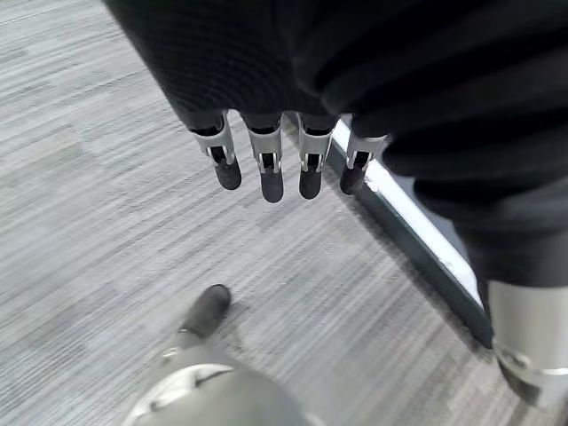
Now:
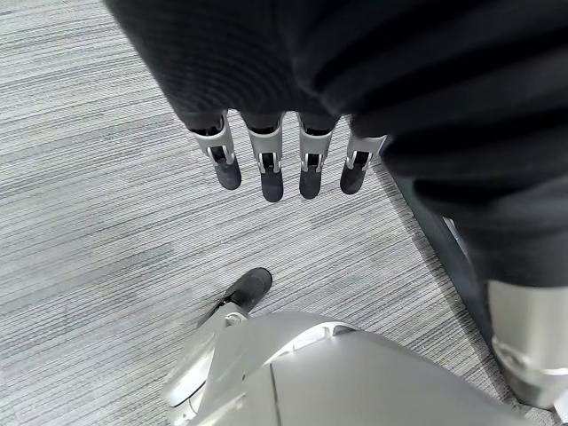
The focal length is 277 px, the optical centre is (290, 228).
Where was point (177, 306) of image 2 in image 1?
[135, 346]
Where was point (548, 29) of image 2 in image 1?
on the gripper
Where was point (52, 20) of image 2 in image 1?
out of view
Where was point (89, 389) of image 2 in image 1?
out of view
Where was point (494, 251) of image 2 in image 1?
on the gripper
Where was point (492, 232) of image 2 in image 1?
on the gripper
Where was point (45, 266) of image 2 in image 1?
out of view
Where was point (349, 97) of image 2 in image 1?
on the gripper
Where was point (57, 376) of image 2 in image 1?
out of view
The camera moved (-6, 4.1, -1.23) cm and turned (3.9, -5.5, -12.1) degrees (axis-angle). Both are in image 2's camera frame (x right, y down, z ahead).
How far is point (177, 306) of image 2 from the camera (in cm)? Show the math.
In image 1: (135, 346)
Lens distortion: small
Corrected for the turn = (135, 346) rotated by (-3.9, 5.5, 12.1) degrees = (142, 330)
Disparity in x = 142 - 177 = -35 px
Pixels from centre = 142 - 290 = -148 px
Depth = (focal length * move right - pixels from centre * move ahead) / disparity = (277 * (-6) - (-148) * (-1.23)) / (-35) = (-1662 - 182.04) / (-35) = -1844.04 / (-35) = 52.7 cm
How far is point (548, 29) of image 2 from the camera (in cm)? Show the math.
In image 1: it moves with the camera, so can't triangulate
Depth: about 4.1 cm
